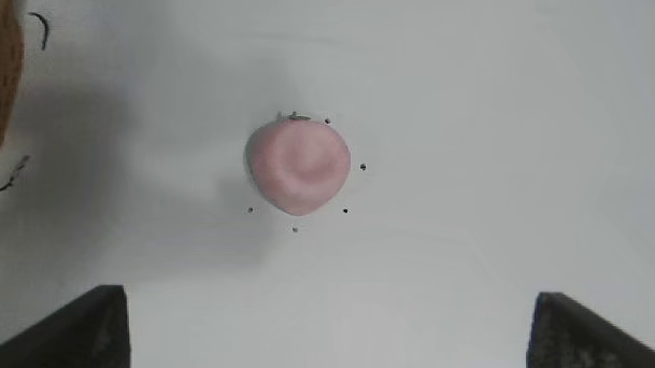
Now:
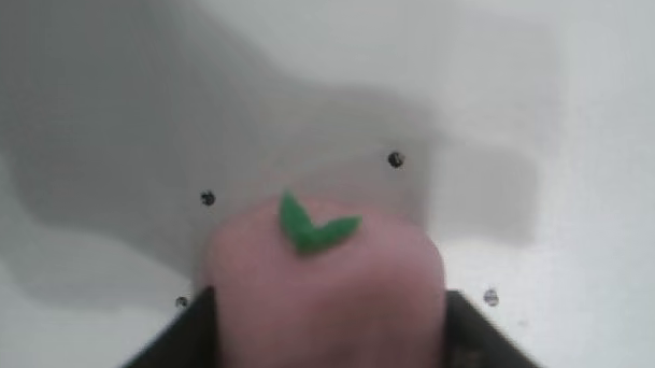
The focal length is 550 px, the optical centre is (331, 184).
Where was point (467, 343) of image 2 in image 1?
on the gripper
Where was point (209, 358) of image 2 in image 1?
on the gripper
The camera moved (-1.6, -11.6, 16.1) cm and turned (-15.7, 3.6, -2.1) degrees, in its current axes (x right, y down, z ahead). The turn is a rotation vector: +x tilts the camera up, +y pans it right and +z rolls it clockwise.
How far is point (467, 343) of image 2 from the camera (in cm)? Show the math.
Same point in image 1: it moves with the camera, so can't triangulate
Estimated depth ~ 9.5 cm
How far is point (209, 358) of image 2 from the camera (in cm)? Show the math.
Same point in image 1: it moves with the camera, so can't triangulate
Estimated depth ~ 9.8 cm
